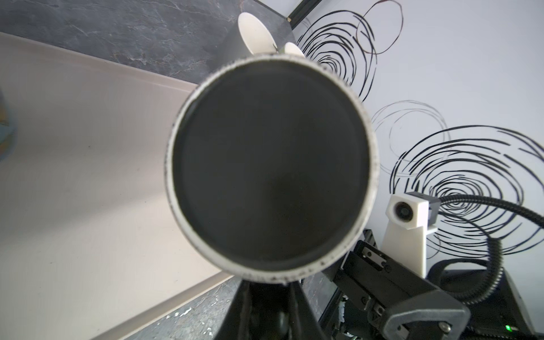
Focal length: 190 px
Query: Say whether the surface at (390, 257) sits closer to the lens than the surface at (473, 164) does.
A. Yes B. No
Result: A. Yes
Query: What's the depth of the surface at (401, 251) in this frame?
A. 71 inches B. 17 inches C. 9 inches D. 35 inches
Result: C. 9 inches
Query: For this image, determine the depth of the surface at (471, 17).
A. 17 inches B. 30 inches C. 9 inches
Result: A. 17 inches
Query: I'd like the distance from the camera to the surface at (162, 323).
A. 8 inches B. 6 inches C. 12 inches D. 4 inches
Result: A. 8 inches
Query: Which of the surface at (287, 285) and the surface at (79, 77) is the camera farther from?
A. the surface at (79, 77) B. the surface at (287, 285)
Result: A. the surface at (79, 77)
